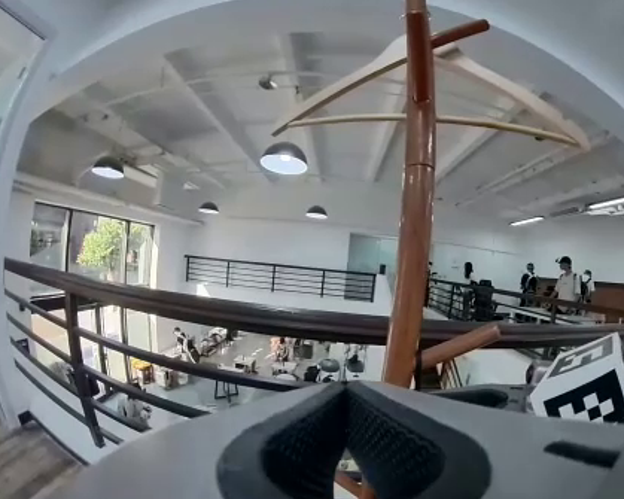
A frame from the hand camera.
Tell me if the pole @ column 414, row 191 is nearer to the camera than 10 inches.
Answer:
yes
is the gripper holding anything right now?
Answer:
no, it doesn't look like there's anything held between the black fingers.
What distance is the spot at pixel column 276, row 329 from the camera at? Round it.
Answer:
approx. 23 inches
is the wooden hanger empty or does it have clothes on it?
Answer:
empty, no clothes on it
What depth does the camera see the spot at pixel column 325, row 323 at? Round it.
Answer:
approx. 23 inches
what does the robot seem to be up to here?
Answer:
it looks like a task with a coat hanger and a wooden coat rack, maybe hanging it up or taking it off.
